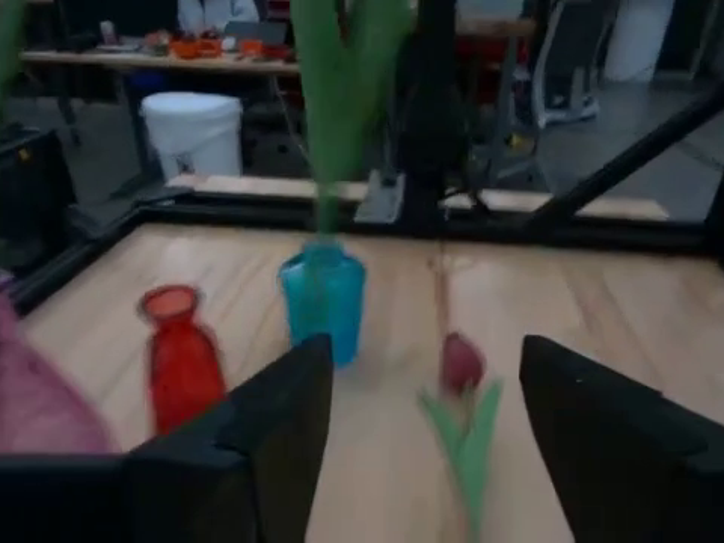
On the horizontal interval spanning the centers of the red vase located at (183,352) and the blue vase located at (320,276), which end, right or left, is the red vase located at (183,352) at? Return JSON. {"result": "left"}
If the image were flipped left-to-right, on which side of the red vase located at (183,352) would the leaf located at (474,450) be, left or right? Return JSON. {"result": "left"}
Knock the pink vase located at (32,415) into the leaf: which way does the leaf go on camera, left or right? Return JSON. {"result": "right"}
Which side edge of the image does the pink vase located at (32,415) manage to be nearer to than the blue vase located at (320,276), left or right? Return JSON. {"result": "left"}
